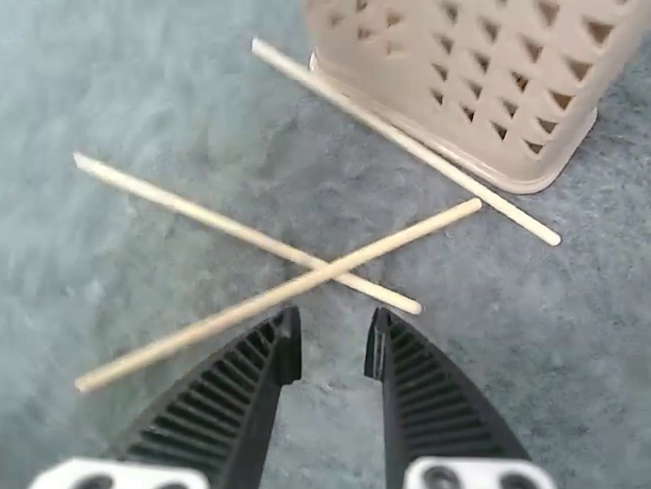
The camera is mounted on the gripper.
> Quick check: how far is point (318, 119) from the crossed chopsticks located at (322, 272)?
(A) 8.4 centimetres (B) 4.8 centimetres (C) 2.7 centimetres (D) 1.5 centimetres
A
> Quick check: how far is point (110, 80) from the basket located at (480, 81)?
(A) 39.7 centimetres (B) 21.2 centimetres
B
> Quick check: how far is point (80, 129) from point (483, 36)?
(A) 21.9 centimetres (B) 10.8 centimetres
A
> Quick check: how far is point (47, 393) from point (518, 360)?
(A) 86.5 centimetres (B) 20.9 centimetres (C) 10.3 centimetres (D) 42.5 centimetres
B
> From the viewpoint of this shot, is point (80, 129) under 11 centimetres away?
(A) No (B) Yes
A
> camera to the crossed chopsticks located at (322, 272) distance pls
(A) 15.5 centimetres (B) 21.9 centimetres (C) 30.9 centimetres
B
